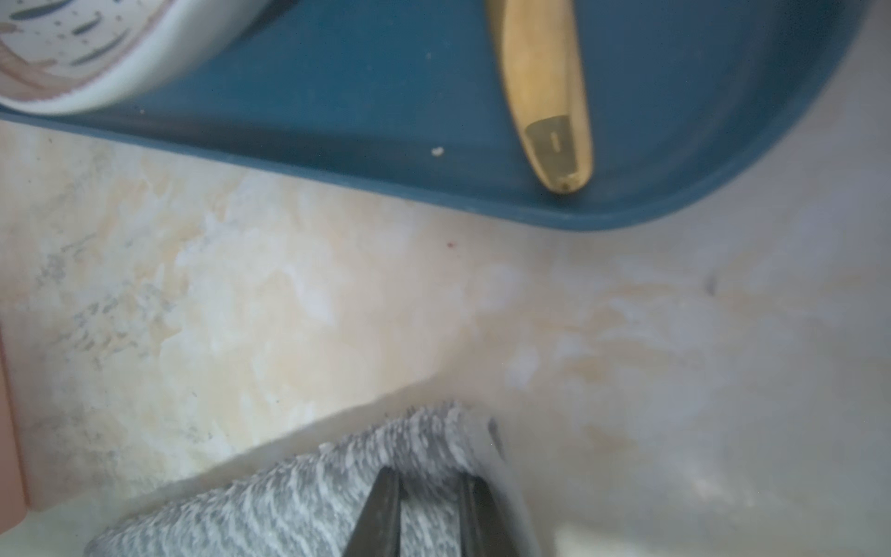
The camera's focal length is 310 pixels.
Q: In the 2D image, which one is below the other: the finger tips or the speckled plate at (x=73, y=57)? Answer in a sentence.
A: The finger tips appear below the speckled plate at (x=73, y=57) in the 2D image.
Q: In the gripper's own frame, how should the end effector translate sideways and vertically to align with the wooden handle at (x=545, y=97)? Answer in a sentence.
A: Move the gripper 0.022 meters to the right and 0.093 meters up.
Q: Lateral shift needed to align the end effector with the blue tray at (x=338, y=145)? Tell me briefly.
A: Best guess: 0.032 meters to the left.
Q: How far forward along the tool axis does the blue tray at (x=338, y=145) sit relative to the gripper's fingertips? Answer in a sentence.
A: It's 0.040 meters.
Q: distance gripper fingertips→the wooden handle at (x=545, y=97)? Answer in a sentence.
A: I'd put it at 0.096 meters.
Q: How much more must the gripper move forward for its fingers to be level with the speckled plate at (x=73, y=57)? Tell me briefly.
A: 0.049 meters forward.
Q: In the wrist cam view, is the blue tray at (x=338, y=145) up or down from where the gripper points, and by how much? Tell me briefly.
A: Around 0.082 meters up, I think.
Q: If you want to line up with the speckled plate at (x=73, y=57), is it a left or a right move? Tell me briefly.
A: Left.
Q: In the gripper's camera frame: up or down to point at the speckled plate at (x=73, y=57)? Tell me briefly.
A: Should be up.
